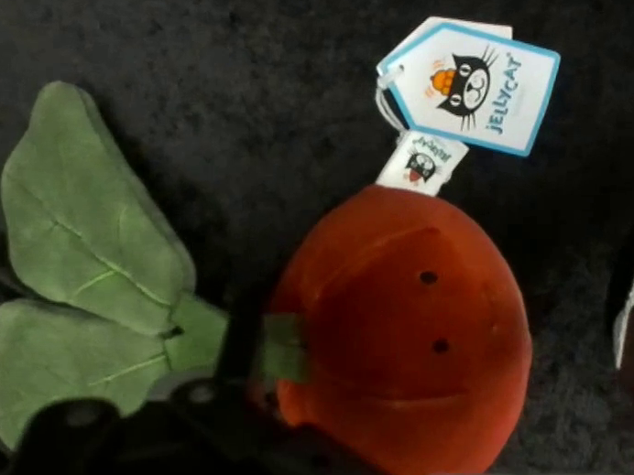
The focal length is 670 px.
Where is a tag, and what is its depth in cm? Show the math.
Pixel: (469, 77)
Edges: (384, 61), (545, 109)
Size in pixels = sqrt((545 - 384)^2 + (109 - 61)^2) = 168 px
Actual size: about 5.2 cm
Depth = focal length * actual size / size in pixels = 670 * 5.2 / 168 = 20.7 cm
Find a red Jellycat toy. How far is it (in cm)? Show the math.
Pixel: (396, 287)
Edges: (285, 270), (525, 394)
Size in pixels = sqrt((525 - 285)^2 + (394 - 270)^2) = 270 px
Actual size: about 7.0 cm
Depth = focal length * actual size / size in pixels = 670 * 7.0 / 270 = 17.4 cm
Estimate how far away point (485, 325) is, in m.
0.158
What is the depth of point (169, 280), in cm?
17.2
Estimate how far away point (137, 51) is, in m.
0.204
